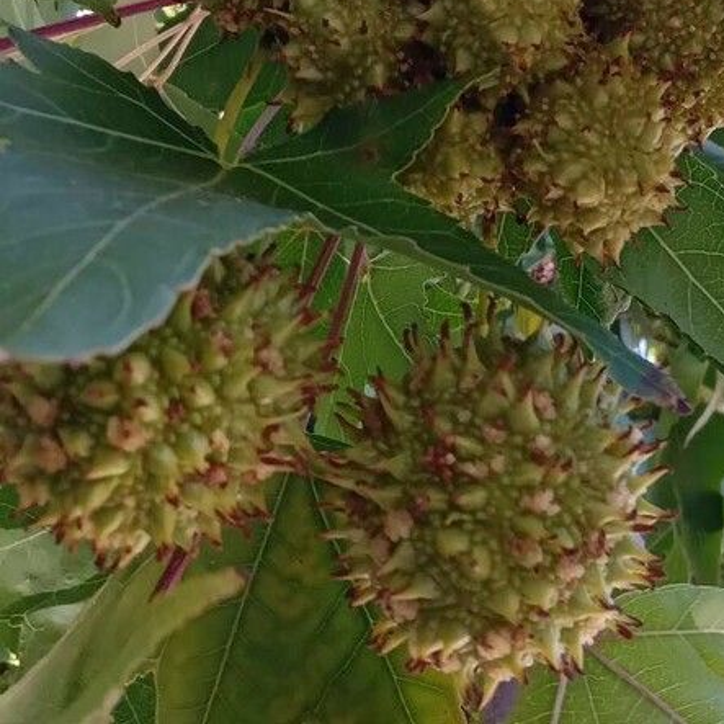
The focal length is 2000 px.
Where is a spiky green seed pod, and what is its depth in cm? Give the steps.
Pixel: (494, 505)
Endpoints: (481, 701), (494, 319)
Apparent size = sqrt((494 - 481)^2 + (701 - 319)^2) = 382 px
Real size: about 3.5 cm
Distance = focal length * real size / apparent size = 2000 * 3.5 / 382 = 18.3 cm
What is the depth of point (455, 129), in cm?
19.3
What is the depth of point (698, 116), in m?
0.206
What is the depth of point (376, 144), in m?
0.186
